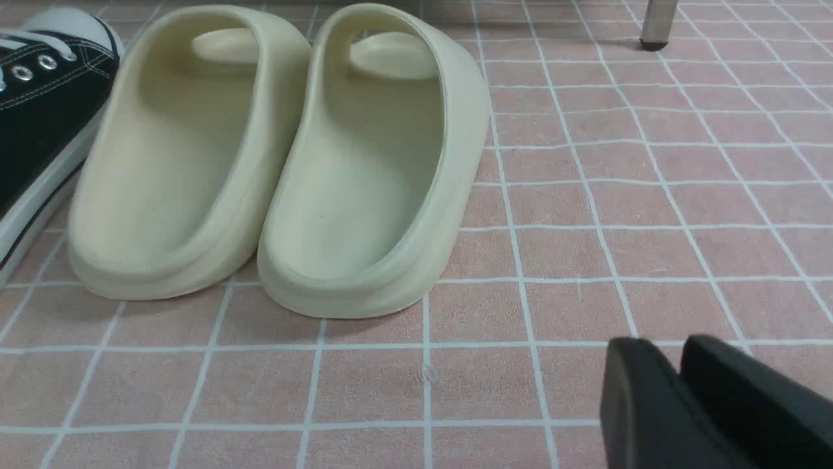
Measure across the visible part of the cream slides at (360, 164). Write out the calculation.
Actual size ~ 10.3 cm
Endpoints: (292, 145), (469, 194)
Apparent size = sqrt((469 - 292)**2 + (194 - 145)**2) = 184 px
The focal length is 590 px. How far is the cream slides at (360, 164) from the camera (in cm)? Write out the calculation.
Depth = focal length * actual size / apparent size = 590 * 10.3 / 184 = 33.0 cm
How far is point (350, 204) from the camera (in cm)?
32.4
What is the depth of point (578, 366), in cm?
26.9
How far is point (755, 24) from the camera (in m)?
0.511
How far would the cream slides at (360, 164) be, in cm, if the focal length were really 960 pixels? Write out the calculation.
Depth = focal length * actual size / apparent size = 960 * 10.3 / 184 = 53.7 cm
